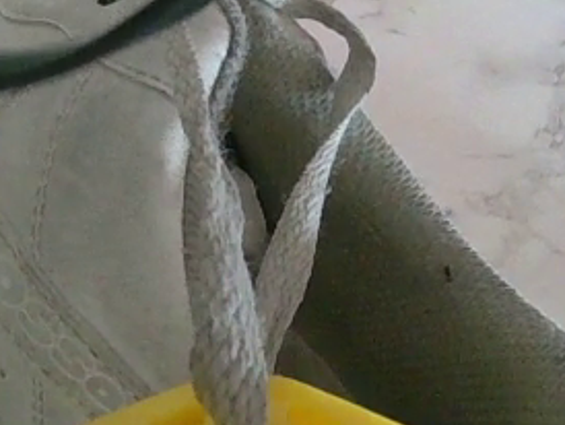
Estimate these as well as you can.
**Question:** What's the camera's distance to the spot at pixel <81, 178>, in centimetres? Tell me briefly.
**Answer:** The spot at pixel <81, 178> sits 12.6 cm from the camera.

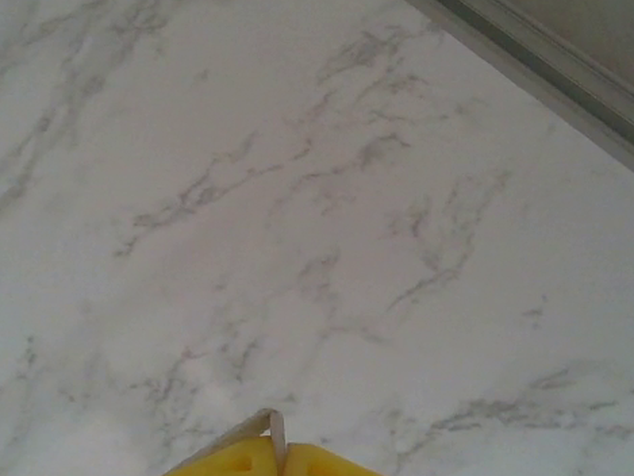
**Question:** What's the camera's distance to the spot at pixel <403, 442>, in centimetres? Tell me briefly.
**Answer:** The spot at pixel <403, 442> sits 22.0 cm from the camera.

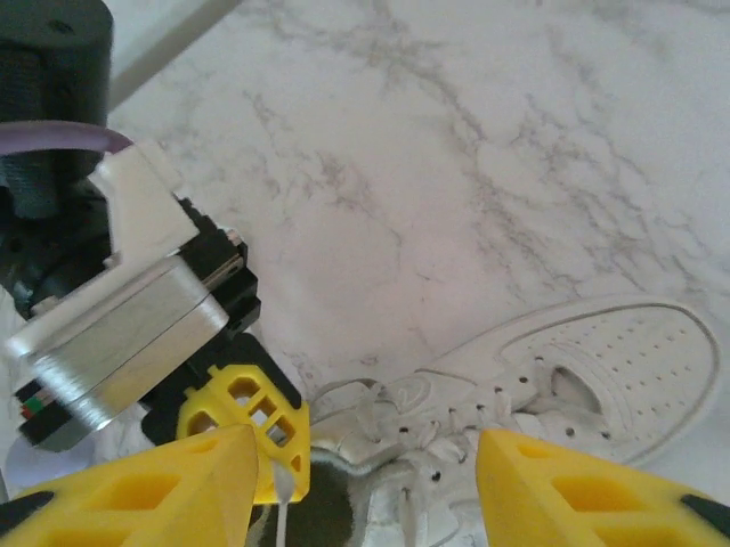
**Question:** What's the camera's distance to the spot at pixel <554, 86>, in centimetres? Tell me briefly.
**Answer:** The spot at pixel <554, 86> sits 36.3 cm from the camera.

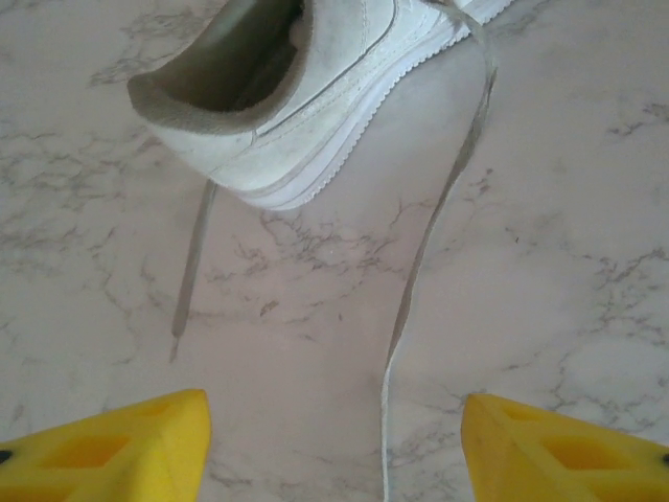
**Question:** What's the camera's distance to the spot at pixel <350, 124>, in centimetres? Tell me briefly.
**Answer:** The spot at pixel <350, 124> sits 24.2 cm from the camera.

